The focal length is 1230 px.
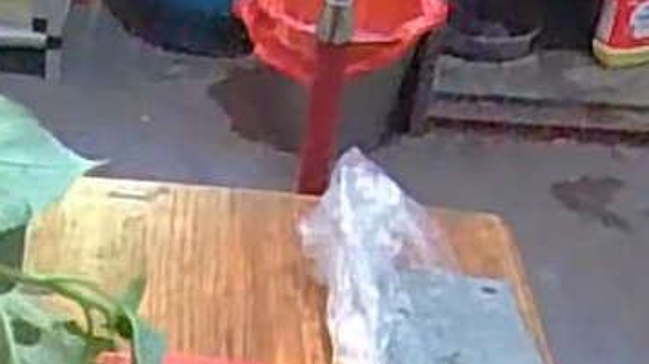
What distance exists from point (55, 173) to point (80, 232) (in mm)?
372

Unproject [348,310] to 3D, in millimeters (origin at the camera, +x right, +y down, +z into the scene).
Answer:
(14, 74, 714)

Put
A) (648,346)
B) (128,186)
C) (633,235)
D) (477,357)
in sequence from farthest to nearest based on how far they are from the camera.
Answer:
(633,235)
(648,346)
(128,186)
(477,357)

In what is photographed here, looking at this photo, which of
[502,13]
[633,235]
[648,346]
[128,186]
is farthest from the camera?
[502,13]

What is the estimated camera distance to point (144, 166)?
1956mm

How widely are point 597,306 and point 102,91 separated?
883 millimetres

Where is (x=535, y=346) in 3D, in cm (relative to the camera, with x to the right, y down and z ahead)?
(12.7, 9.9, 74.7)

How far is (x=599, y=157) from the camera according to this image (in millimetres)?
2002

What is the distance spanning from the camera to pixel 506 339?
2.423ft

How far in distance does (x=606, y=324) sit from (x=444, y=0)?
1.737 ft

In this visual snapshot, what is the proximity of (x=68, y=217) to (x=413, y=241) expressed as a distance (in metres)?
0.223

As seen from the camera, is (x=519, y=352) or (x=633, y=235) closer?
(x=519, y=352)

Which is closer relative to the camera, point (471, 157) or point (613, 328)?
point (613, 328)

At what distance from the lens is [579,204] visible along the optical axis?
1.953 m

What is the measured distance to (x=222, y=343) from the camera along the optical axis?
70.9cm

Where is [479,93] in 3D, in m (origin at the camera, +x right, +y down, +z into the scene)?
(0.261, -0.149, 2.100)

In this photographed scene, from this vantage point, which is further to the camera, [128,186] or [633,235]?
[633,235]

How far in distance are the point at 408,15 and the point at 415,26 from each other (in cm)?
8.1

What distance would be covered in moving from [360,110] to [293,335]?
1.223m

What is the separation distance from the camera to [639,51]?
220.9 cm

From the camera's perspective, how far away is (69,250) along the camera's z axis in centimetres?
76.5

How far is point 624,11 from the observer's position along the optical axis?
218.3 cm

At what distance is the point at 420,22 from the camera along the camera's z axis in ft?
6.072
